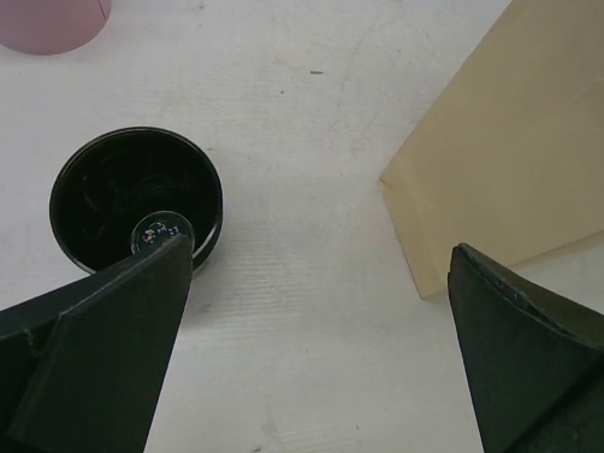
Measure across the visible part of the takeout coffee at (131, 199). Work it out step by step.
Physical span: about 8.9 cm
Opposite edges: (50, 202), (222, 196)
Span in pixels = sqrt((222 - 50)^2 + (202 - 196)^2) = 172 px
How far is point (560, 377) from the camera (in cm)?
7.5
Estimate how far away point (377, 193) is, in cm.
41.4
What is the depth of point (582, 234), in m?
0.207
